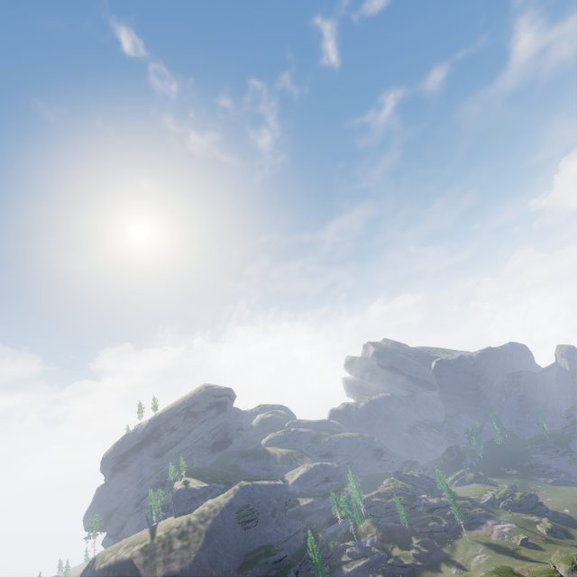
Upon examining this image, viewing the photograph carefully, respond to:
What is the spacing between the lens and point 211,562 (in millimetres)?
79062

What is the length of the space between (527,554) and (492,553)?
7735 millimetres

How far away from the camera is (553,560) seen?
1774 inches

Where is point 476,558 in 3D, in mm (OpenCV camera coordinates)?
(49234, 70722, 75562)

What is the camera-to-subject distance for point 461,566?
74.9 metres

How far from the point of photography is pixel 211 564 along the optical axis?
78.6 meters

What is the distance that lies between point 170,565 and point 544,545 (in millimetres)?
98293

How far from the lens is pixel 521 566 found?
67.6m

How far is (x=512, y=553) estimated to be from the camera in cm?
7425

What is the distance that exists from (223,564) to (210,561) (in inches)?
146

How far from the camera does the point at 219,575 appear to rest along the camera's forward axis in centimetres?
7731

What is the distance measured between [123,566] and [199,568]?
2128 centimetres

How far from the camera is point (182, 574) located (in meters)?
74.8

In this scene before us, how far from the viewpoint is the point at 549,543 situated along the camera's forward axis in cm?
7675

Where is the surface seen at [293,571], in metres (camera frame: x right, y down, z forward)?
(1.36, 77.40, 79.00)

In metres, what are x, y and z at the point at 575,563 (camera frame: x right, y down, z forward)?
(42.33, 40.60, 42.53)

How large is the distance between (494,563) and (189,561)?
256ft
